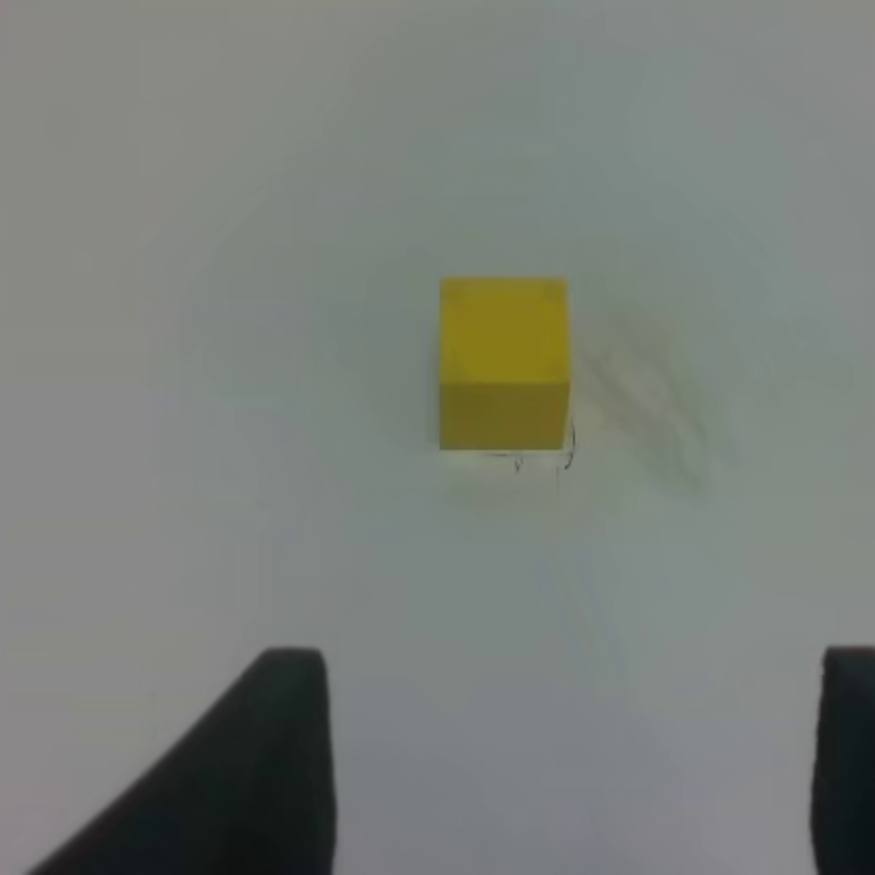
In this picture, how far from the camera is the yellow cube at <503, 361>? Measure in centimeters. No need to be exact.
37 cm.
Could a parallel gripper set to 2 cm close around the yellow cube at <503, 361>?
No.
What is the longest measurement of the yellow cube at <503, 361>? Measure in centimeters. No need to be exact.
5 cm.
